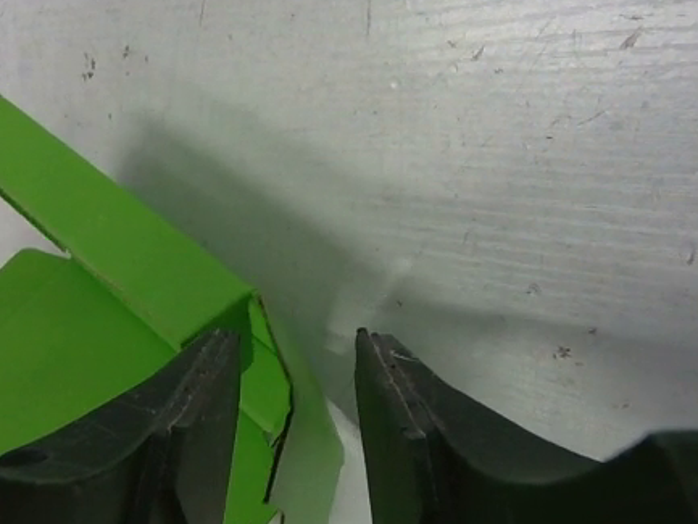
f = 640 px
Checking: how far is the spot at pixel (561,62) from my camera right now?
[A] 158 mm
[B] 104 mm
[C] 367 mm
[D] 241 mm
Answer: [A] 158 mm
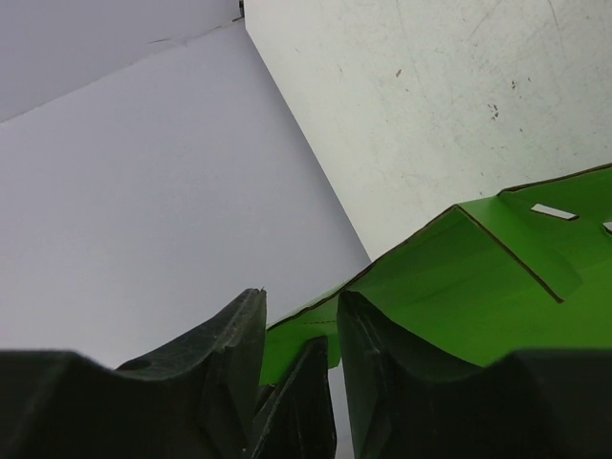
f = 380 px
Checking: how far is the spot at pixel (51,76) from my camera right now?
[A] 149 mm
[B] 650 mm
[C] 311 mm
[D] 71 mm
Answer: [B] 650 mm
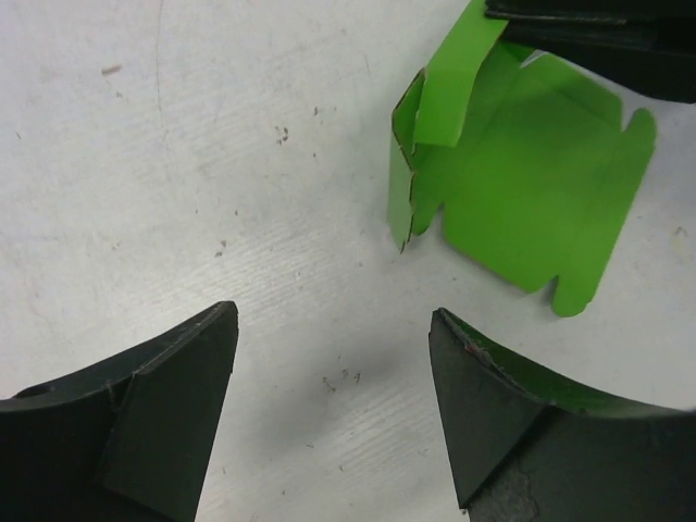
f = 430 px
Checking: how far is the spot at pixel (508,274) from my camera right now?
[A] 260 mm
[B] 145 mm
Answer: [A] 260 mm
